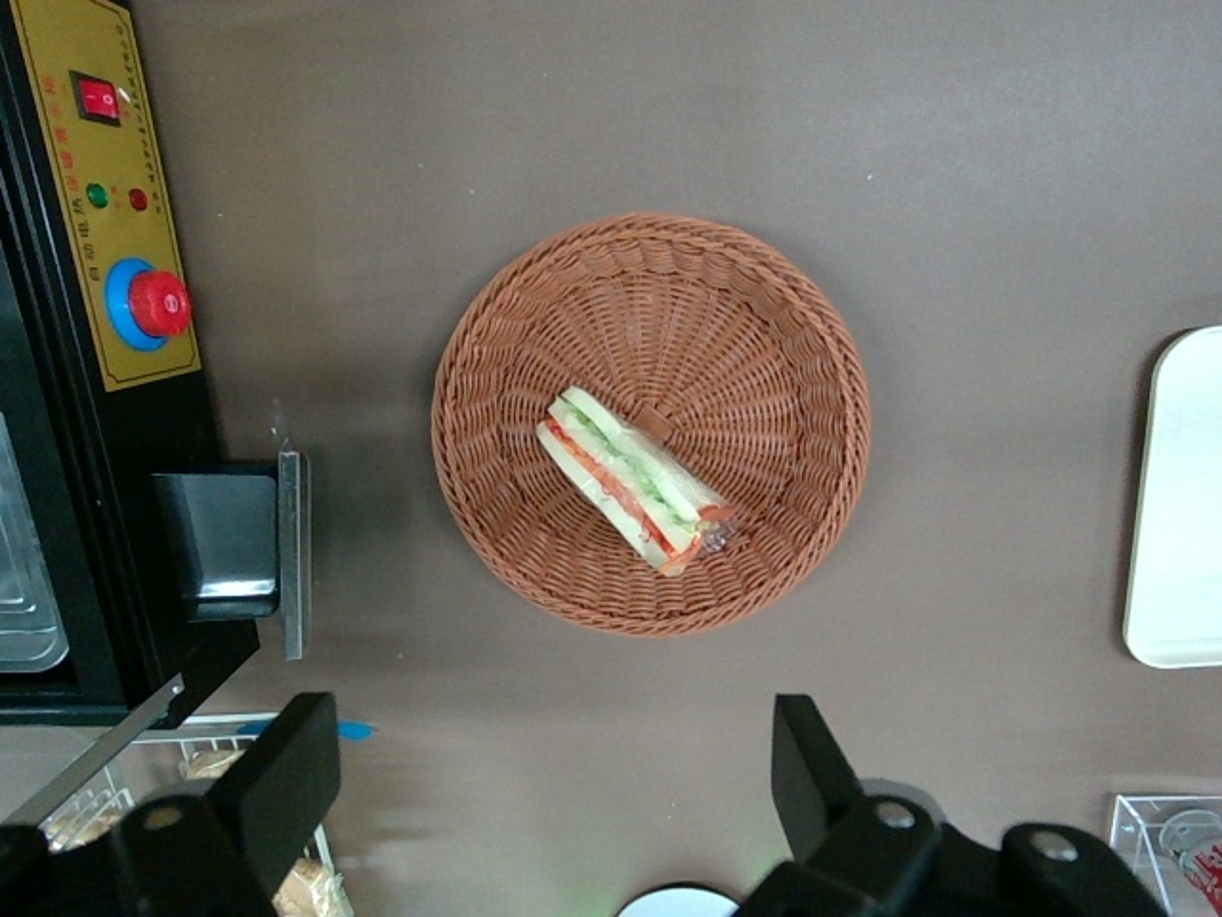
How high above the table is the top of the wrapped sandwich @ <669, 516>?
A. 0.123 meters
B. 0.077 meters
A
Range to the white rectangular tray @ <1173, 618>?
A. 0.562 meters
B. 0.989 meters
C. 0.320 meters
A
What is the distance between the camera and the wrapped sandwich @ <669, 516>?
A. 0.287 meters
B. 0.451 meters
B
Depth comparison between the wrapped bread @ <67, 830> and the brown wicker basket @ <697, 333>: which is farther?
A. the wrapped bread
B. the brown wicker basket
A
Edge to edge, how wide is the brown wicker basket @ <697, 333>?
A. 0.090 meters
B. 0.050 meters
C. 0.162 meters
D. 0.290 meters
D
